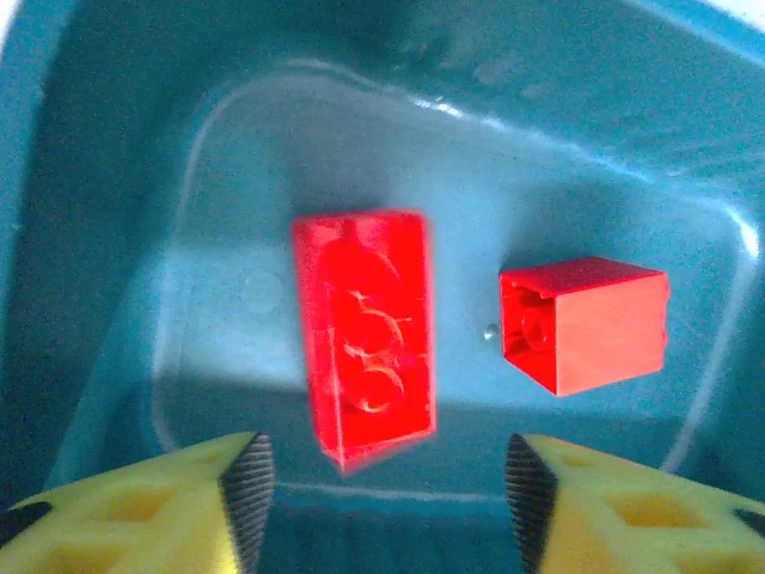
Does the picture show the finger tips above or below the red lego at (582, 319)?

below

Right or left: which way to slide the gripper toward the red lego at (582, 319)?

right

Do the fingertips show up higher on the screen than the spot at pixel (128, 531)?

yes

